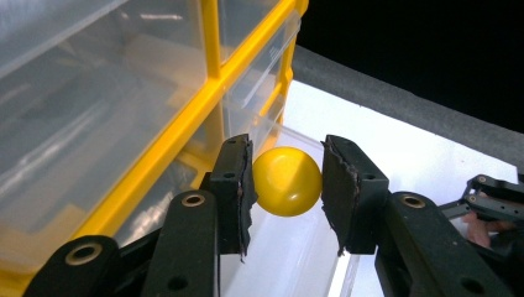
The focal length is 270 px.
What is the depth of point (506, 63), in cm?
104.0
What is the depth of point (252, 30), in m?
0.17
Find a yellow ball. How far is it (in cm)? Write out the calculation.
Position in the image: (287, 181)
Endpoints: (287, 146), (287, 215)
Size in the image = 215 − 146 = 69 px
Real size ≈ 2.4 cm
Distance from the camera = focal length × real size / size in the image = 270 × 2.4 / 69 = 9.4 cm
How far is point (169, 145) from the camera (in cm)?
12.7
